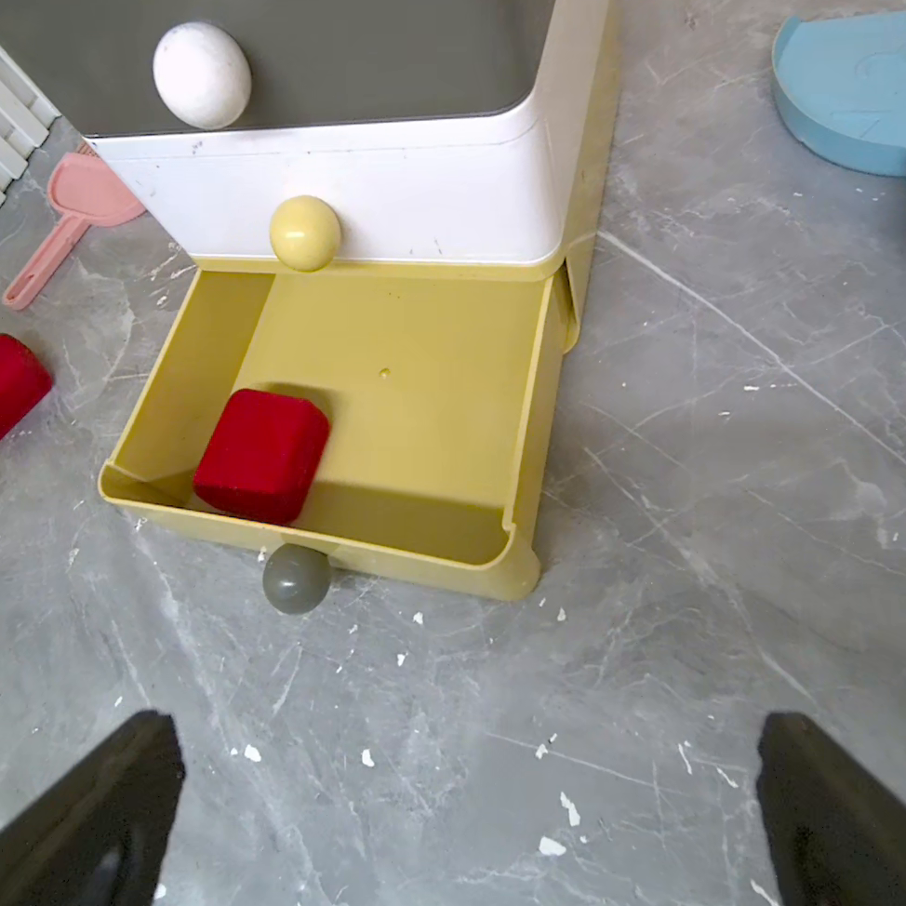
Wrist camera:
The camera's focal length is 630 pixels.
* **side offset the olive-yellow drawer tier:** 1.6 centimeters left
